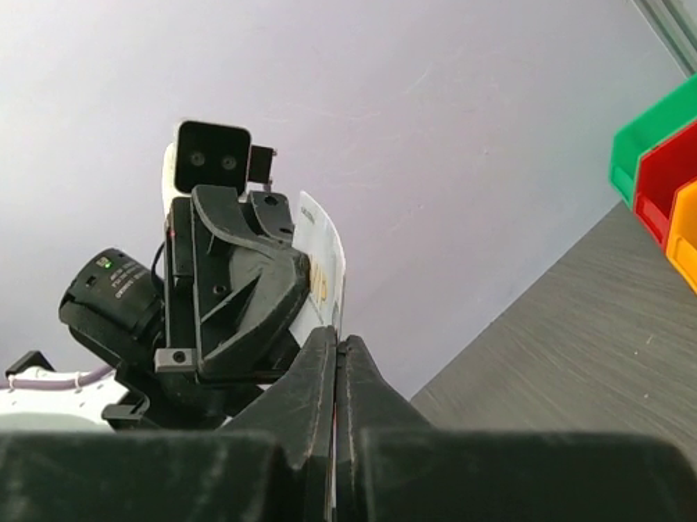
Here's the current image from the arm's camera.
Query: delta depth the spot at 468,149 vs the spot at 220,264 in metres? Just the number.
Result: 0.472
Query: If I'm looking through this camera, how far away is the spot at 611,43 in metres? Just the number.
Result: 0.743
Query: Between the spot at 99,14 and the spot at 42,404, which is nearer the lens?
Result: spot at 42,404
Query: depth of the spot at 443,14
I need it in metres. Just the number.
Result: 0.706
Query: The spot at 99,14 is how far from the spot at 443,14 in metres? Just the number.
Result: 0.422
